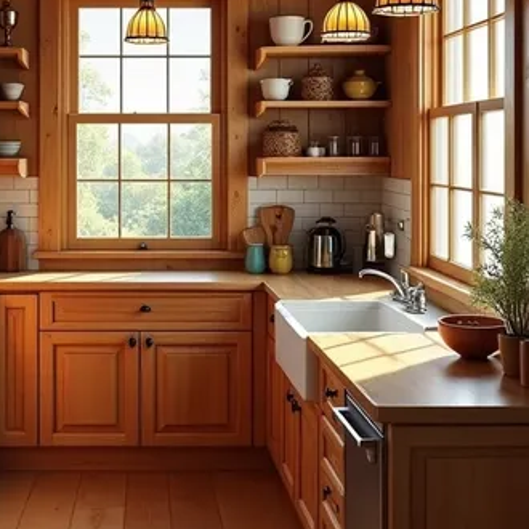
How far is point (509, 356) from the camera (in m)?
2.76
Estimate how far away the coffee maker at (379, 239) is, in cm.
494.1
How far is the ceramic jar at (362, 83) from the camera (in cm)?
500.8
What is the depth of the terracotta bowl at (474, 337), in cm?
298.0
